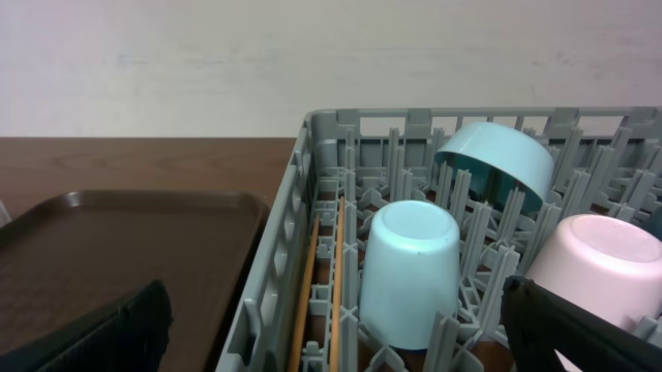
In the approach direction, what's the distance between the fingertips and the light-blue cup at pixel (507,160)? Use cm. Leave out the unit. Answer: 21.0
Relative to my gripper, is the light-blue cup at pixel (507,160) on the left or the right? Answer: right
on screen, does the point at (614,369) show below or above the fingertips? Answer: below
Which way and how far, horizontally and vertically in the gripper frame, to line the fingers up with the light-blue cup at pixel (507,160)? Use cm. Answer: 15.9 right, 3.4 down
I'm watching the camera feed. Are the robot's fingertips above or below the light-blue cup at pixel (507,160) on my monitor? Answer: below
